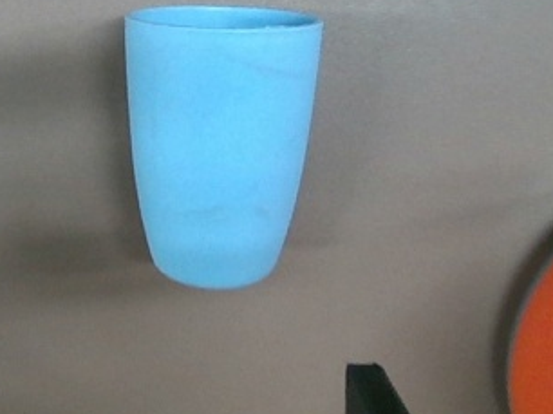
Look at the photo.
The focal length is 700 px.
The physical length of the cup at column 221, row 76 comes to roughly 11.7 cm.
The cup at column 221, row 76 is approximately 6.8 cm in width.
Seen from the camera, the cup at column 221, row 76 lies at a depth of 24.8 cm.
